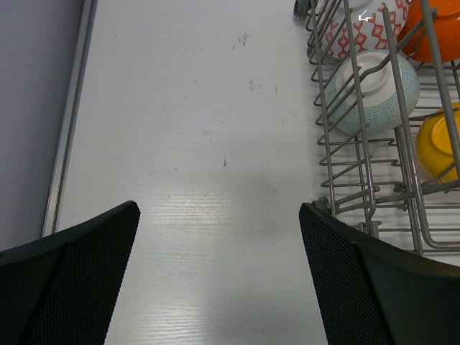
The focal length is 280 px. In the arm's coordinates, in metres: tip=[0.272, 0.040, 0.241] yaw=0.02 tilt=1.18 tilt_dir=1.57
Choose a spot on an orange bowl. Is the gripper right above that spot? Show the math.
Orange bowl: at (448, 18)
Going straight down, the gripper lands at: (217, 239)
Error right in the image ≈ 0.277 m
Error up in the image ≈ 0.260 m
Image right, in the arm's axes = (cos(yaw), sin(yaw)) = (cos(0.02), sin(0.02)) = (1.000, 0.020)
Image up, in the arm's axes = (-sin(yaw), cos(yaw)) = (-0.020, 1.000)
Move = error right × image right + error up × image up = 0.277 × (1.000, 0.020) + 0.260 × (-0.020, 1.000) = (0.272, 0.266) m
Target = tip + move = (0.272, 0.040) + (0.272, 0.266) = (0.544, 0.306) m
Length of the move = √(0.272² + 0.266²) = 0.380 m
Lined up (within 0.02 m)? 0.380 ≥ 0.02, so no
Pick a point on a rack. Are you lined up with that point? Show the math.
Rack: at (369, 194)
Going straight down, the gripper lands at: (217, 239)
Error right in the image ≈ 0.133 m
Error up in the image ≈ 0.029 m
Image right, in the arm's axes = (cos(yaw), sin(yaw)) = (cos(0.02), sin(0.02)) = (1.000, 0.020)
Image up, in the arm's axes = (-sin(yaw), cos(yaw)) = (-0.020, 1.000)
Move = error right × image right + error up × image up = 0.133 × (1.000, 0.020) + 0.029 × (-0.020, 1.000) = (0.132, 0.032) m
Target = tip + move = (0.272, 0.040) + (0.132, 0.032) = (0.404, 0.072) m
Length of the move = √(0.132² + 0.032²) = 0.136 m
Lined up (within 0.02 m)? 0.136 ≥ 0.02, so no
